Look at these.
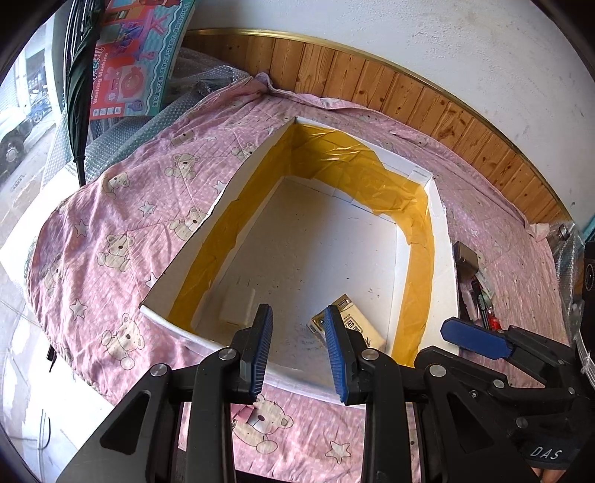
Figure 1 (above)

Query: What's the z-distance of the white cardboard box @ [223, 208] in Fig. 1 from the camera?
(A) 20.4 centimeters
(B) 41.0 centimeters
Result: (A) 20.4 centimeters
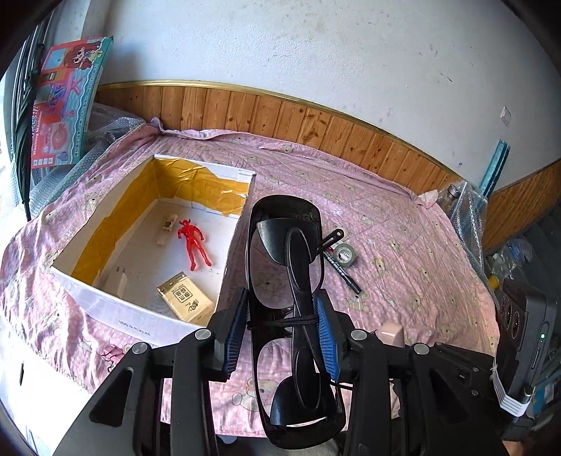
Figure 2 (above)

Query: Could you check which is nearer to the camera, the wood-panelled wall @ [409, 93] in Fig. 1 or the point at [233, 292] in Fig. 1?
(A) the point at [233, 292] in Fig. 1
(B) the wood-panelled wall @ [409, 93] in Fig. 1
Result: (A) the point at [233, 292] in Fig. 1
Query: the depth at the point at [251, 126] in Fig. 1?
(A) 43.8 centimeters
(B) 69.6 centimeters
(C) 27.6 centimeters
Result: (A) 43.8 centimeters
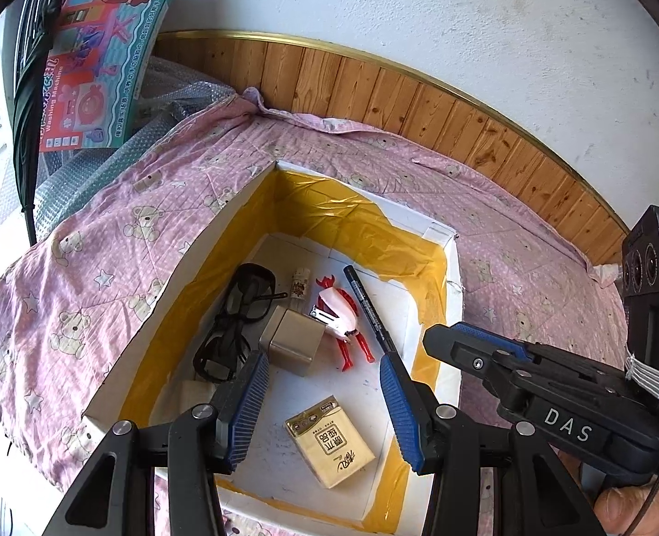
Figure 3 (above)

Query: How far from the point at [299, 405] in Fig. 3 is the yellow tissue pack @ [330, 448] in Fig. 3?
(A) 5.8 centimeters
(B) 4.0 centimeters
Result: (A) 5.8 centimeters
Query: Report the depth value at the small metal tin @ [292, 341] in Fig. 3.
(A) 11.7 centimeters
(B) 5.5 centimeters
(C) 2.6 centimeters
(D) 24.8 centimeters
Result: (D) 24.8 centimeters
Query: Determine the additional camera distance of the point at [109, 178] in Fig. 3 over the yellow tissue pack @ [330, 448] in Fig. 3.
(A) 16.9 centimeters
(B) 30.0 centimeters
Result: (A) 16.9 centimeters
